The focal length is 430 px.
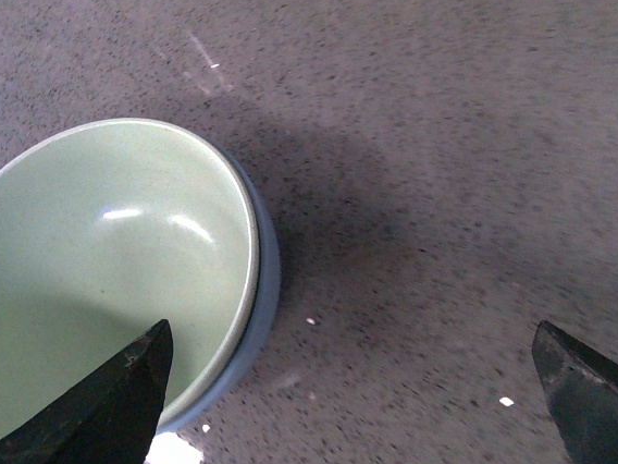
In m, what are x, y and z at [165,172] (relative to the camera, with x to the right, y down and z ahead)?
(-0.065, -0.027, 0.197)

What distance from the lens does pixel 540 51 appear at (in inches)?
8.34

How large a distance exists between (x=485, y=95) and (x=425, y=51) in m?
0.040

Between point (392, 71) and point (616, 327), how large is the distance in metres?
0.159

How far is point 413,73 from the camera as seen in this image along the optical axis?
227 millimetres

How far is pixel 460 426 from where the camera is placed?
0.185m

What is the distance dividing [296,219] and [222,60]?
11.4 centimetres

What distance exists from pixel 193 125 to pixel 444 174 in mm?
148

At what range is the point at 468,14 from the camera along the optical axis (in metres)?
0.226

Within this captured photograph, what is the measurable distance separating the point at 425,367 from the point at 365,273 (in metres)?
0.051

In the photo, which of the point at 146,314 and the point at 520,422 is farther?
the point at 146,314

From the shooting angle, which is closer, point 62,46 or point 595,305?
point 595,305

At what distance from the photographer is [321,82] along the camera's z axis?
241 mm

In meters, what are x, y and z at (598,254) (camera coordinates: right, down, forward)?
(0.125, 0.010, 0.185)

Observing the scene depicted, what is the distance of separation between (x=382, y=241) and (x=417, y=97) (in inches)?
3.05

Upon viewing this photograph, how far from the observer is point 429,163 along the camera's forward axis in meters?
0.214

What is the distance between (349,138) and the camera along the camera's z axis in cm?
22.9

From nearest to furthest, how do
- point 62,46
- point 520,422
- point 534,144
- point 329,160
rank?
point 520,422
point 534,144
point 329,160
point 62,46

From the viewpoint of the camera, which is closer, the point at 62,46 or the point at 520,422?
the point at 520,422

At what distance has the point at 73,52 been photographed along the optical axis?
301 millimetres

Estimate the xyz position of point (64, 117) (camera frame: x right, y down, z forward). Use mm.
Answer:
(-165, -77, 290)

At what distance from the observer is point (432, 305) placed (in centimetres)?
19.9

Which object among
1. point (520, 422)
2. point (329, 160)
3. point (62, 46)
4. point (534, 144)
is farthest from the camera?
point (62, 46)
